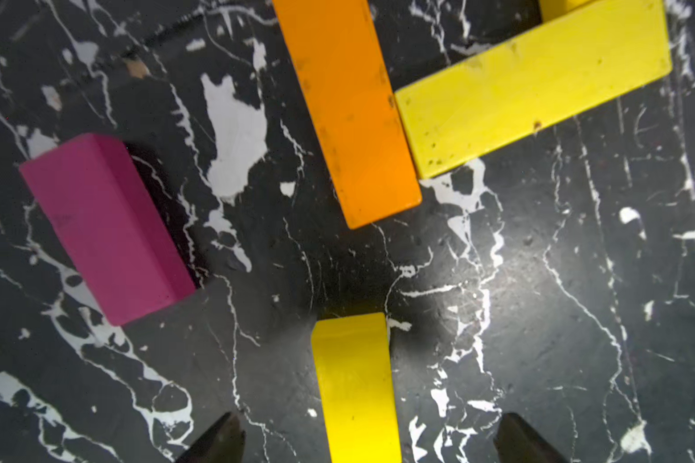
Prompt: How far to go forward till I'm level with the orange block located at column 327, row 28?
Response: Something like 53 millimetres.

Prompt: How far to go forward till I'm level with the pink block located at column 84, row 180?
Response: Something like 41 millimetres.

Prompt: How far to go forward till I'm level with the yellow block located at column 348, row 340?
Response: Something like 22 millimetres.

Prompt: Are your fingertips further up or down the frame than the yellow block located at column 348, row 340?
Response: The fingertips are further down in the frame.

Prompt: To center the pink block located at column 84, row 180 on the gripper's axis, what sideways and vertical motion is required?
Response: Shift 99 millimetres to the left and 65 millimetres up.

